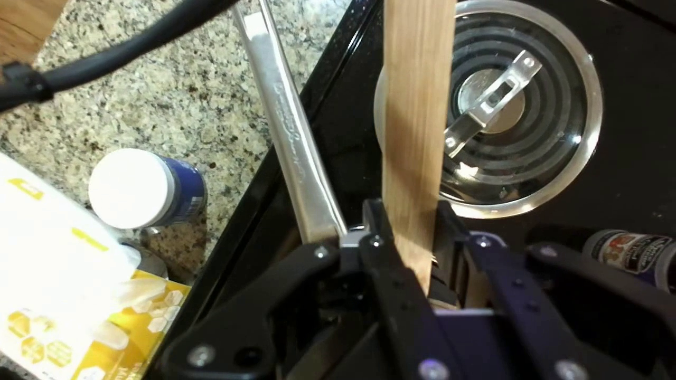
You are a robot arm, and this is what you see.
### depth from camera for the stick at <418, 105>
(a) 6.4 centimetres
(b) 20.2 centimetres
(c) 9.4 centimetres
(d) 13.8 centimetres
d

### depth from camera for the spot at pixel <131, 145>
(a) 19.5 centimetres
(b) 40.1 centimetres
b

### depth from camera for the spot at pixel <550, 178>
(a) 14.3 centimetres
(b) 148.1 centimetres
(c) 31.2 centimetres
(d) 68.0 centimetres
c

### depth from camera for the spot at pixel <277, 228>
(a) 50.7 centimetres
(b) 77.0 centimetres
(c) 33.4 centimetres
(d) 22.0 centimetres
c

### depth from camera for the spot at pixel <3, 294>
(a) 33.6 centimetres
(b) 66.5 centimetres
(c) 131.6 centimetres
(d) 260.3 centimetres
a

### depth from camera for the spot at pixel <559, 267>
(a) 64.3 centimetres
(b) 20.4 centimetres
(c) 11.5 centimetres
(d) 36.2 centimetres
c

